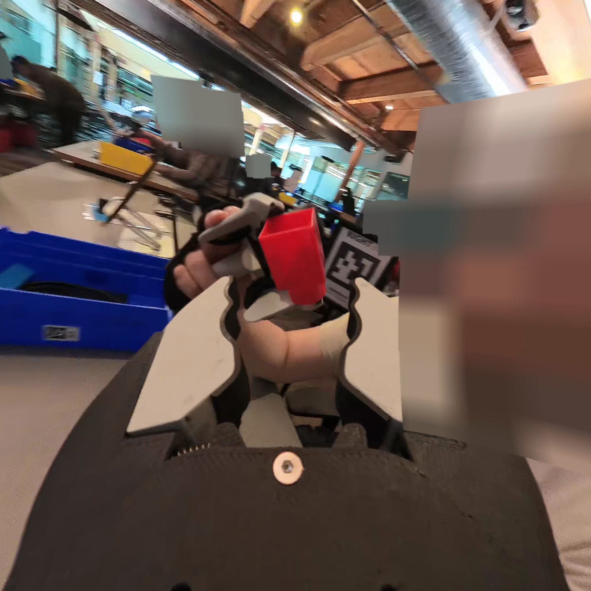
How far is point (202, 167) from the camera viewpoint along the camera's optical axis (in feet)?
6.03

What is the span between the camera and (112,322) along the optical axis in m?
0.39

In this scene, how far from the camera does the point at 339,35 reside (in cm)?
392.3

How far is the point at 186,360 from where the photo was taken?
0.08 metres

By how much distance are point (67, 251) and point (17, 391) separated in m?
0.29

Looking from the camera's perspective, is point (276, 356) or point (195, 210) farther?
point (195, 210)

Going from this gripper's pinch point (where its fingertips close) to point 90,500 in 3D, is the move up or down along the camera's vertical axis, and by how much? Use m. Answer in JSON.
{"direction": "down", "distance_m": 0.048}

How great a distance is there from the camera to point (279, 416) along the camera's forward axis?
0.44 metres

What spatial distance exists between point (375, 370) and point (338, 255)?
0.85 meters

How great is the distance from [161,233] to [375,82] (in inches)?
235.18

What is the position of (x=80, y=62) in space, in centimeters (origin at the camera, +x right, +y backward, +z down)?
(-382.2, -440.1, -413.3)

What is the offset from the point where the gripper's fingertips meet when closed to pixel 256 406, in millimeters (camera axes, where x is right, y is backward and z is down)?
(-67, -296, 206)

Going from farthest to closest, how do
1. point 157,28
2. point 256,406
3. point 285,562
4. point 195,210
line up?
point 157,28
point 195,210
point 256,406
point 285,562

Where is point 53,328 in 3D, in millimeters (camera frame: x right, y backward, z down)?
(-361, -369, 49)

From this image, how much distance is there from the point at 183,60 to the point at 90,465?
22.682 feet

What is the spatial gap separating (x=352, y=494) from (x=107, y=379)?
1.483 feet

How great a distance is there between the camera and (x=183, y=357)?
7.9 centimetres

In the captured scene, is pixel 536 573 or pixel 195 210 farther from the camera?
pixel 195 210

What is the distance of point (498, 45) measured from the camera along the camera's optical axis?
224.9 cm

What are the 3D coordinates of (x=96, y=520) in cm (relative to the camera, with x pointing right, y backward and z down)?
(-3.4, -4.3, 3.9)

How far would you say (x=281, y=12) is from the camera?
4196mm

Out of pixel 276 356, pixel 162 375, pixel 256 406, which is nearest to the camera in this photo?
pixel 162 375

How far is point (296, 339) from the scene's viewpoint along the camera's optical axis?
48.3 cm

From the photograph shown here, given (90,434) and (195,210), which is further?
(195,210)

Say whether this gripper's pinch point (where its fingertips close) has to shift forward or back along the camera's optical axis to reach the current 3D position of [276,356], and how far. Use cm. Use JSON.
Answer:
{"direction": "forward", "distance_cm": 32.9}

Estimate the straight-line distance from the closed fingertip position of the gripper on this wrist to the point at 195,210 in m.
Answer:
1.69
